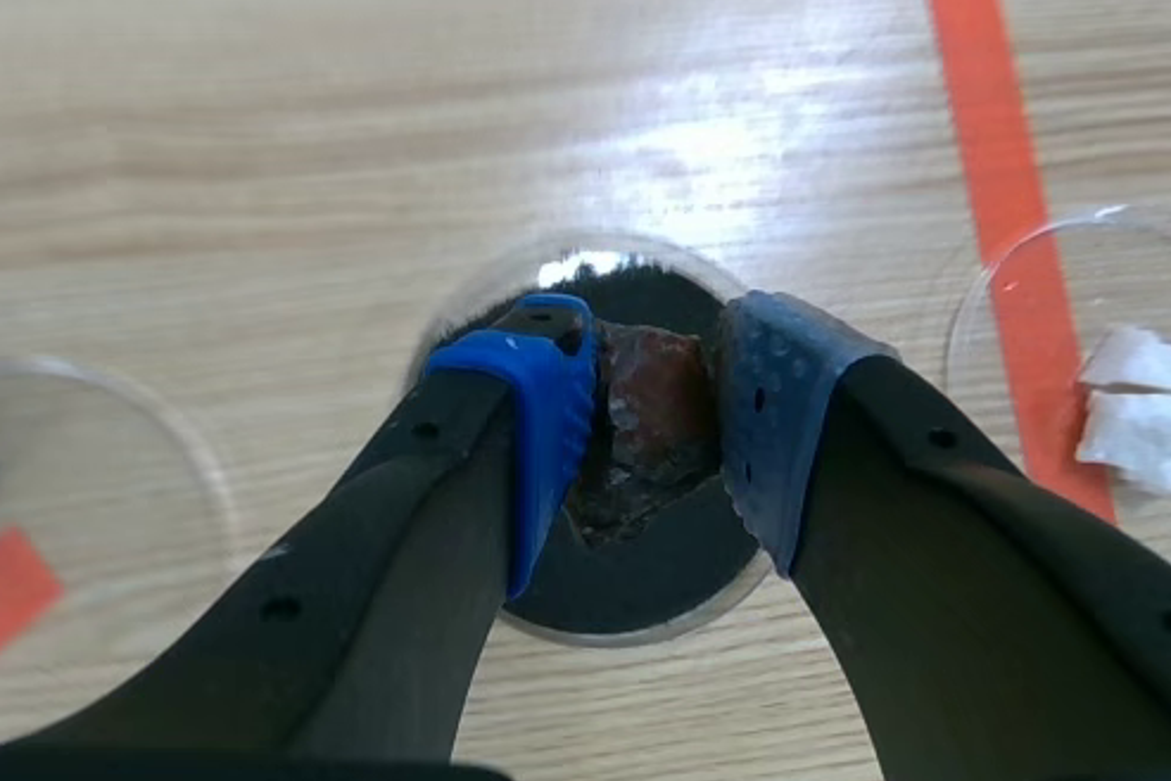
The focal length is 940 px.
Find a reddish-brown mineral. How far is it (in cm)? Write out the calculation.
Pixel: (654, 433)
Endpoints: (635, 528), (670, 330)
Size in the image = √((670 − 635)² + (528 − 330)²) = 201 px
Physical size ≈ 3.3 cm
Distance = focal length × physical size ÷ size in the image = 940 × 3.3 ÷ 201 = 15.4 cm
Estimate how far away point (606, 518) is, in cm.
14.9
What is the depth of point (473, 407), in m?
0.112
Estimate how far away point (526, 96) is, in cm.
23.3
